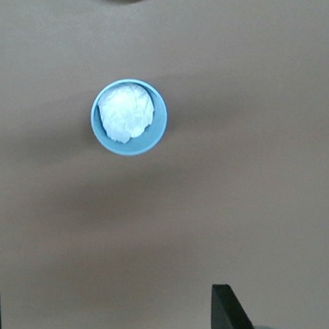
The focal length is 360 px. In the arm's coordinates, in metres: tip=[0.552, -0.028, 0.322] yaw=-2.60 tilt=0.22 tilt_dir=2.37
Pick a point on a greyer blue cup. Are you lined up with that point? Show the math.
Greyer blue cup: at (128, 117)
Where the gripper would land: (107, 152)
Error right in the image ≈ 0.026 m
Error up in the image ≈ 0.030 m
Image right, in the arm's axes = (cos(yaw), sin(yaw)) = (cos(-2.60), sin(-2.60)) = (-0.857, -0.516)
Image up, in the arm's axes = (-sin(yaw), cos(yaw)) = (0.516, -0.857)
Move = error right × image right + error up × image up = 0.026 × (-0.857, -0.516) + 0.030 × (0.516, -0.857) = (-0.007, -0.039) m
Target = tip + move = (0.552, -0.028) + (-0.007, -0.039) = (0.545, -0.067) m
Length of the move = √((-0.007)² + (-0.039)²) = 0.040 m
Lined up (within 0.02 m)? 0.040 ≥ 0.02, so no
